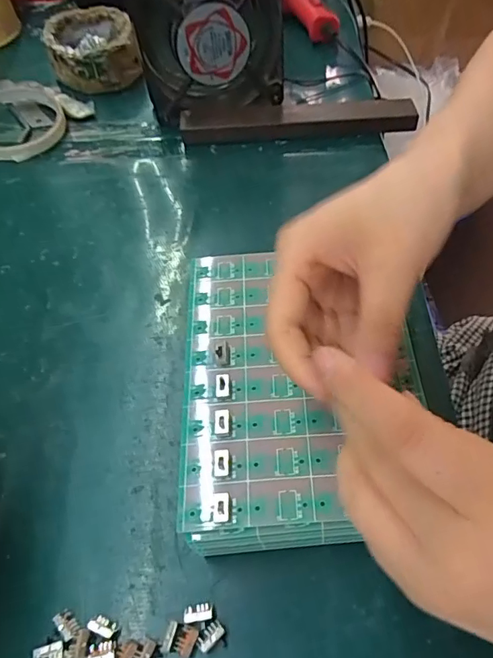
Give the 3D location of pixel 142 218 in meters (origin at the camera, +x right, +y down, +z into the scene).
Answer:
(-0.080, -0.084, 0.394)

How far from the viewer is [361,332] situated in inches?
7.79

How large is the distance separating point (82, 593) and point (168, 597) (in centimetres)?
4.3

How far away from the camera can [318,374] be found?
0.200 meters

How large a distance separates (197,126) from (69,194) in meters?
0.122

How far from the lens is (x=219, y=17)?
403 mm

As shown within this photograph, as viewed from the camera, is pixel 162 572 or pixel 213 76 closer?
pixel 162 572

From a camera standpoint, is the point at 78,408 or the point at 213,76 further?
the point at 213,76

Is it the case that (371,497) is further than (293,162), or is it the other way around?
(293,162)

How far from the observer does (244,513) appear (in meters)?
0.214

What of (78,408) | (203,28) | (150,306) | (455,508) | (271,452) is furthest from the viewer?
(203,28)

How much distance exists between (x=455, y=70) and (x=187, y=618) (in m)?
0.901

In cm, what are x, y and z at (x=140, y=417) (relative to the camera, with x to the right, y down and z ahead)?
(-6.3, 5.5, 29.3)

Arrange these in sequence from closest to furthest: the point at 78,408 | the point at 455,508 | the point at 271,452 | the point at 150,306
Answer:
the point at 455,508 → the point at 271,452 → the point at 78,408 → the point at 150,306

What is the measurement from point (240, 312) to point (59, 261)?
16.6cm

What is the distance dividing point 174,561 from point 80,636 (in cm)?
5.2

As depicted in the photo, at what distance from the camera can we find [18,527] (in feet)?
0.845

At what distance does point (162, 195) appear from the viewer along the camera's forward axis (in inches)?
16.22

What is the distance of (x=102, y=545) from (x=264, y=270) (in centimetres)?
18.0

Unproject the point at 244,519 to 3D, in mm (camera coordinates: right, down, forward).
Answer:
(-1, 88, 212)

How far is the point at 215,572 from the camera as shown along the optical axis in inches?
9.34

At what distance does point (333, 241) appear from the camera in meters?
0.206

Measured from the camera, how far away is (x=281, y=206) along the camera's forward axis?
0.397m
